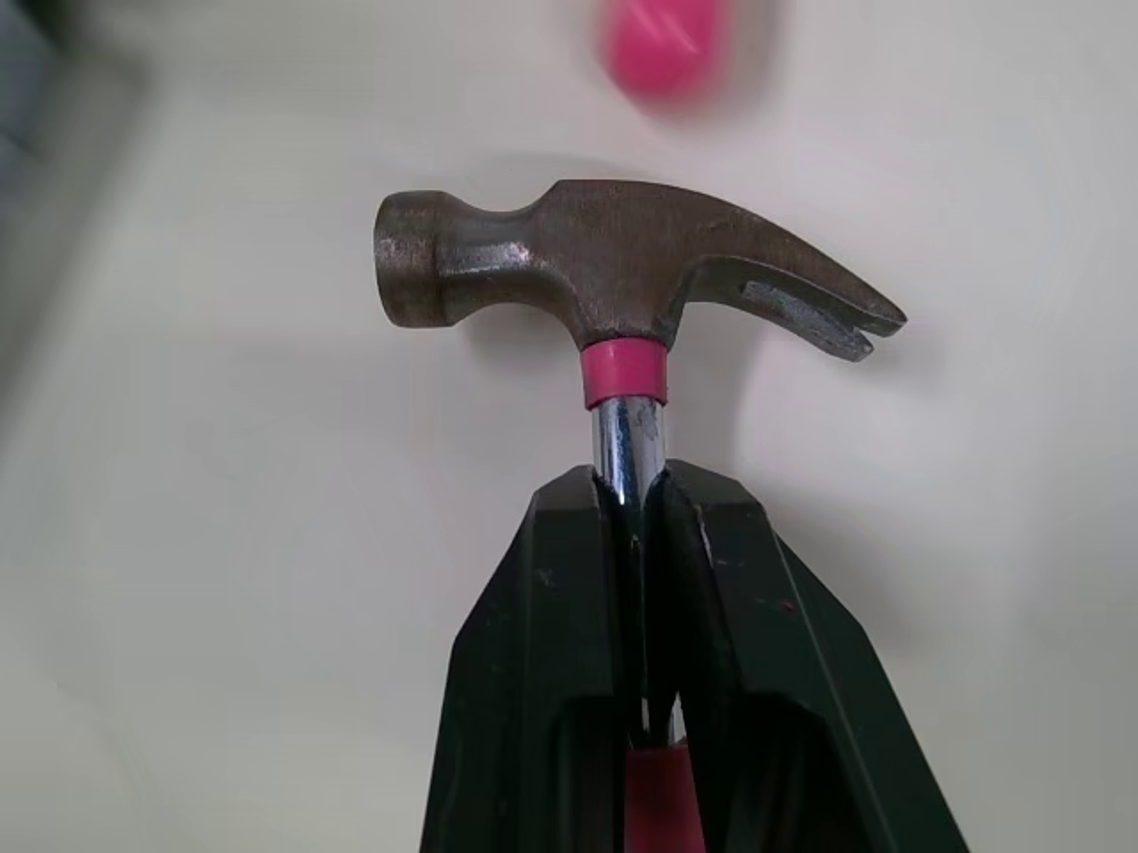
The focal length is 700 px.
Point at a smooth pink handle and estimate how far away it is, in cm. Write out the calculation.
Pixel: (665, 43)
Opposite edges: (609, 47), (722, 47)
Size in pixels = 722 - 609 = 113 px
Actual size ≈ 1.9 cm
Depth = focal length × actual size / size in pixels = 700 × 1.9 / 113 = 11.8 cm
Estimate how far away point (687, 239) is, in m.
0.099
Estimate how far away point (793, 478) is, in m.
0.112
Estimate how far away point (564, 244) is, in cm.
9.9
